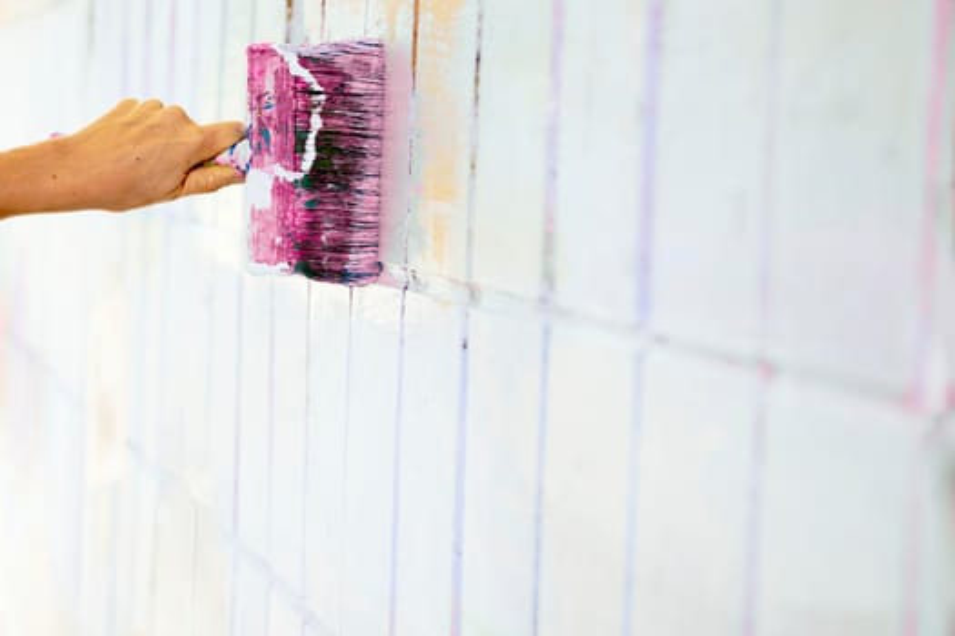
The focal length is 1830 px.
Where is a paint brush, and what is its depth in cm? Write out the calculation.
Position in the image: (315, 159)
Edges: (315, 46), (315, 278)
Apparent size = 278 - 46 = 232 px
True size: about 17.5 cm
Depth = focal length * true size / apparent size = 1830 * 17.5 / 232 = 138.0 cm
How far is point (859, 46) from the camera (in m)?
1.02
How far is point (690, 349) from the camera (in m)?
1.11
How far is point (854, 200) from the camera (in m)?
1.02
